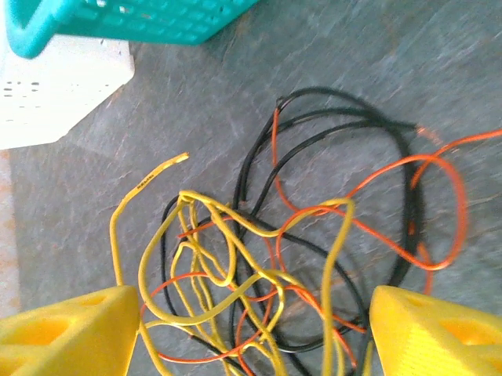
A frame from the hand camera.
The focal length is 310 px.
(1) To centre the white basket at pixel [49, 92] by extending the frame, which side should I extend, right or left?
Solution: left
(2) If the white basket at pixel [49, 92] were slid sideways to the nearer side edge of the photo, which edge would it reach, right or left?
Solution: left
